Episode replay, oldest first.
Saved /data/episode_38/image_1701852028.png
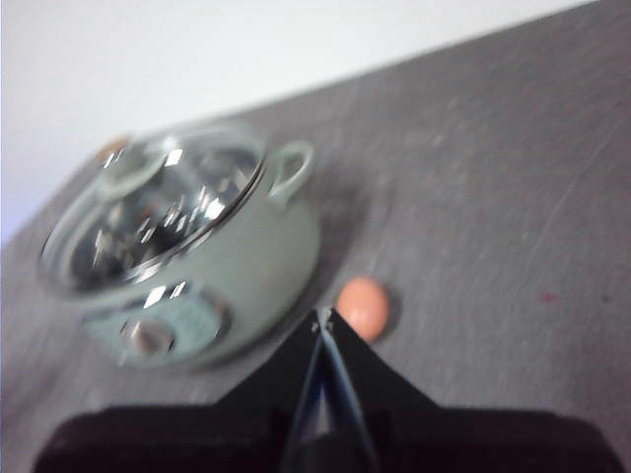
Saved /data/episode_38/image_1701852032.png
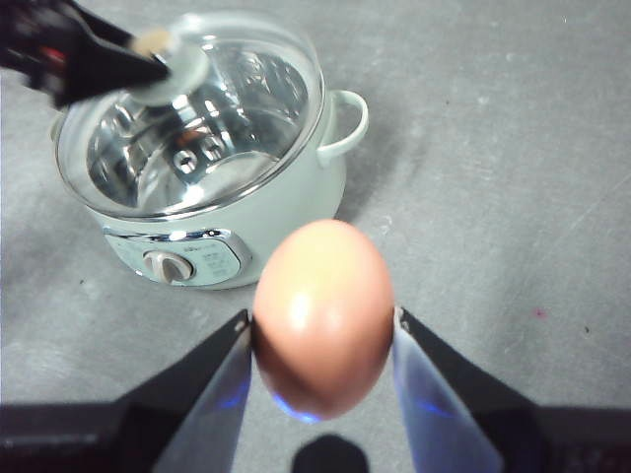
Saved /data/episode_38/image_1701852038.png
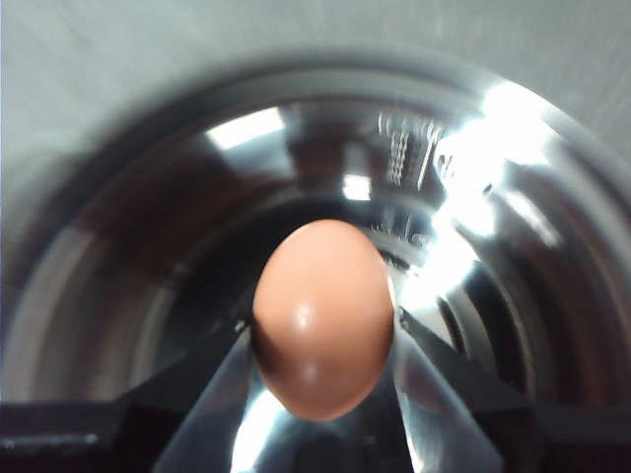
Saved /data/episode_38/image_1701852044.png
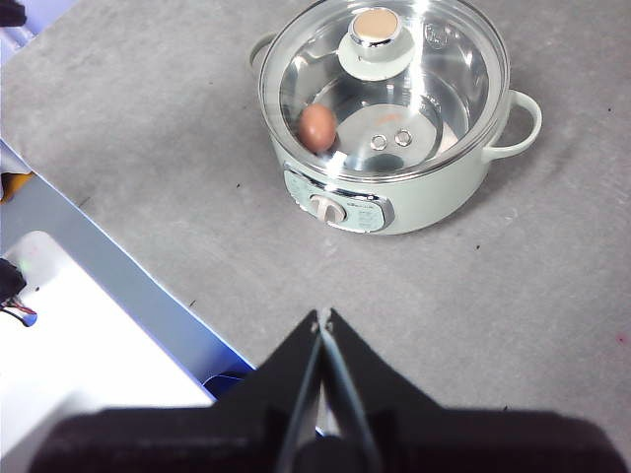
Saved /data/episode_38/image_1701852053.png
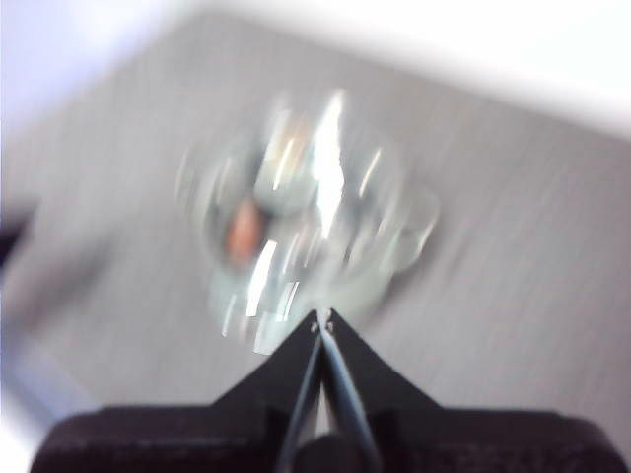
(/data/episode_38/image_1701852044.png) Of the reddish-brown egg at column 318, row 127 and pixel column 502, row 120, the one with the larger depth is the reddish-brown egg at column 318, row 127.
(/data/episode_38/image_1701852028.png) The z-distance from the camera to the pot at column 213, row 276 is 34 cm.
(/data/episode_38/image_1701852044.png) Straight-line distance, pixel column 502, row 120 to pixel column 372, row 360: 37 cm.
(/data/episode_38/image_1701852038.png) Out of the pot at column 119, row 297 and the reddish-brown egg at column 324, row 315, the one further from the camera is the pot.
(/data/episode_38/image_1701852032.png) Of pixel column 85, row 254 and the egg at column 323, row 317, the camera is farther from pixel column 85, row 254.
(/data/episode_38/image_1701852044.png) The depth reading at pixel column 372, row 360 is 10 cm.
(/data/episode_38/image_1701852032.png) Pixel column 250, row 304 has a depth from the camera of 43 cm.
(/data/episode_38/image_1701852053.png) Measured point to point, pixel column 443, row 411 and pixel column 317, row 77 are 85 cm apart.
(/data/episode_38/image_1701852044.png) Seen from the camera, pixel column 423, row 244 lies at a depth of 50 cm.
